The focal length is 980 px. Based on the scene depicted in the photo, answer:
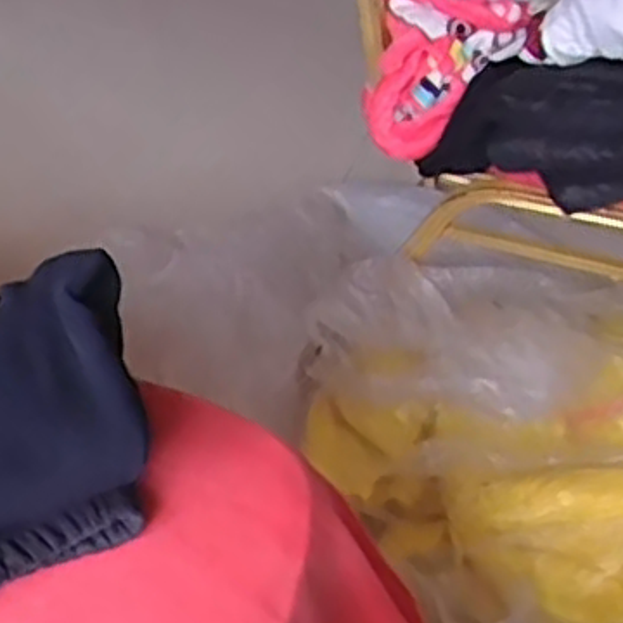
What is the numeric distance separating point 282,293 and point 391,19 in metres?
0.395

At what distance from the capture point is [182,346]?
4.409 ft

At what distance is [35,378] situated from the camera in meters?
0.604

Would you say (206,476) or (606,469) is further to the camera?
(606,469)

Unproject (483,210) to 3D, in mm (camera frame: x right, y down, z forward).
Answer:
(209, -124, 1242)

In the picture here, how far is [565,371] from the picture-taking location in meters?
1.219

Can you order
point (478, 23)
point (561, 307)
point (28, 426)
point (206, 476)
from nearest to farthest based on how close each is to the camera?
1. point (28, 426)
2. point (206, 476)
3. point (478, 23)
4. point (561, 307)

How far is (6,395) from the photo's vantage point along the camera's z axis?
595 mm

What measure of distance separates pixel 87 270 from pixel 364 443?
2.424ft

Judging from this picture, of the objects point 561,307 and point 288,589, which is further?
point 561,307

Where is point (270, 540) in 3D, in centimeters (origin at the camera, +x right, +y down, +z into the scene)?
(-2.7, 14.8, 62.8)

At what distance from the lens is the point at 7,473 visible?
0.570 metres

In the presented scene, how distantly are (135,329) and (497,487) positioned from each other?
0.529 meters

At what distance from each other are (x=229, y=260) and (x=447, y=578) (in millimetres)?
496

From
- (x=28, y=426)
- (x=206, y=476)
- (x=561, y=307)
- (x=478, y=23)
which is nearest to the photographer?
(x=28, y=426)

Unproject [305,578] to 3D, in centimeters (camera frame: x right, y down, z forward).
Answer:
(-0.4, 17.2, 62.7)

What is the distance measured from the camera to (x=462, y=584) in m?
1.141

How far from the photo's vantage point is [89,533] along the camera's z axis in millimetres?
595

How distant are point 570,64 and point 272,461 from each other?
59.8 centimetres

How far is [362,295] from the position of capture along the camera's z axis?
50.65 inches

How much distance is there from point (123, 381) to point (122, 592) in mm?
132

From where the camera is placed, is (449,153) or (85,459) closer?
(85,459)

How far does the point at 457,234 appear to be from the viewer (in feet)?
4.227
